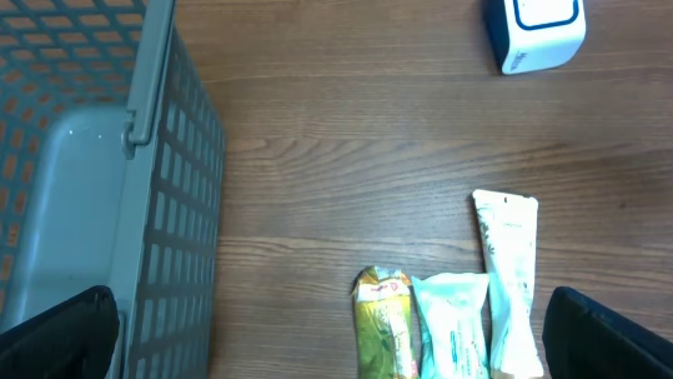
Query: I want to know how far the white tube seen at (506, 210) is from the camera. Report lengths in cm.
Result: Close to 45.3 cm.
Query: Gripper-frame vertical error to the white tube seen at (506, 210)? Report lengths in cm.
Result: The up/down offset of the white tube seen at (506, 210) from the tool axis, in gripper coordinates, is 17.2 cm down.
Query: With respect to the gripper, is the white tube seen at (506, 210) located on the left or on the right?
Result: Right for the white tube seen at (506, 210).
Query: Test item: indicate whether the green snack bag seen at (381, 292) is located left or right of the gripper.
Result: Confirmed: right.
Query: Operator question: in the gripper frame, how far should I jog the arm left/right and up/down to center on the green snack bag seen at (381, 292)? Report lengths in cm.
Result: It's 5.9 cm to the right and 22.9 cm down.
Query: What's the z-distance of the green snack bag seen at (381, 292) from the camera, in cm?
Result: Looks like 42.0 cm.
